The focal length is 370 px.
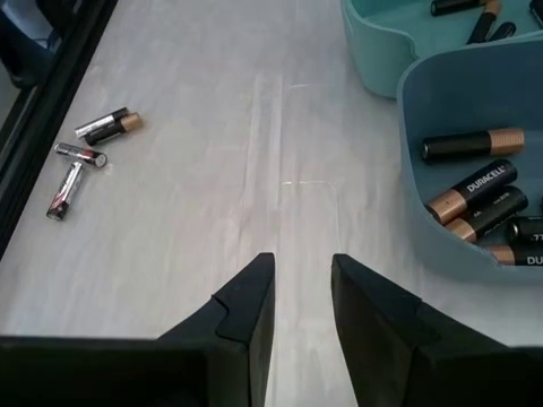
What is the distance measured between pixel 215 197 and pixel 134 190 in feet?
0.20

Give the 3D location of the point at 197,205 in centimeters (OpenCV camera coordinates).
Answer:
(-4.8, 0.1, 23.3)

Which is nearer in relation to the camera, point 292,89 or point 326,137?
point 326,137

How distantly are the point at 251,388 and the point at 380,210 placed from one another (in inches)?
6.27

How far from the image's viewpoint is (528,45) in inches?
6.81

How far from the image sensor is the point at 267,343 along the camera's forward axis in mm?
89

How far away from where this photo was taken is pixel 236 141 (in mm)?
253

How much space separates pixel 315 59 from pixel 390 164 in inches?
4.34

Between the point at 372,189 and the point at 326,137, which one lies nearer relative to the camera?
the point at 372,189

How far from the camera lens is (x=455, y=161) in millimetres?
212

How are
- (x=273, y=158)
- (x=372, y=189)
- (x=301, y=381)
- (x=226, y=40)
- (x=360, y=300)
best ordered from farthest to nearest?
(x=226, y=40) → (x=273, y=158) → (x=372, y=189) → (x=301, y=381) → (x=360, y=300)

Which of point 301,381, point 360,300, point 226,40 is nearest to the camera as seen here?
point 360,300

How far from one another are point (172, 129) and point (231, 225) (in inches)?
3.83

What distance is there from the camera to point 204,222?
226 millimetres

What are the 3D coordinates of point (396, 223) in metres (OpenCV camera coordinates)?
(0.069, 0.011, 0.205)

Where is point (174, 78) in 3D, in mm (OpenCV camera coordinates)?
(-80, -103, 299)

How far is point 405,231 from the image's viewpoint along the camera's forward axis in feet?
0.66

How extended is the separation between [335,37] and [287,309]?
21.3cm

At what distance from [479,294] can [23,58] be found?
2.31m

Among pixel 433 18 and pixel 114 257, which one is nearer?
pixel 114 257

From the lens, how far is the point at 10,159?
0.863 feet

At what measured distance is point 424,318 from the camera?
67 mm

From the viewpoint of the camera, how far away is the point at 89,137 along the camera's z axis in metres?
0.27
